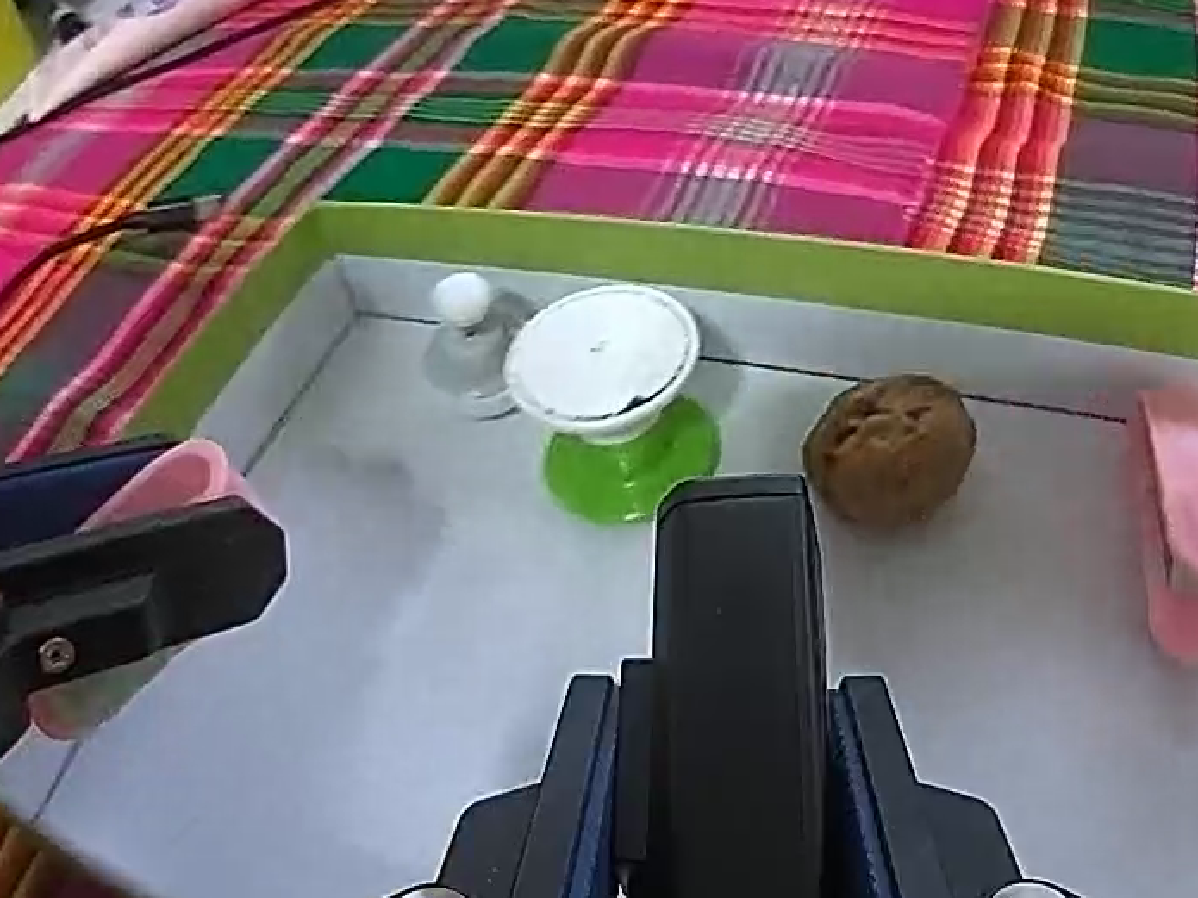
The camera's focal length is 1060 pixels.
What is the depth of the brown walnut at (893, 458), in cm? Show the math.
Physical span ≈ 2.6 cm
Edges: (862, 381), (919, 523)
Span in pixels = √((919 - 862)² + (523 - 381)²) = 153 px
Distance from the camera = focal length · physical span / span in pixels = 1060 · 2.6 / 153 = 18.0 cm
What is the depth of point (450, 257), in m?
0.221
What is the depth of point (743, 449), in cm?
20.3
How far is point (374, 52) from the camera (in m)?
0.347
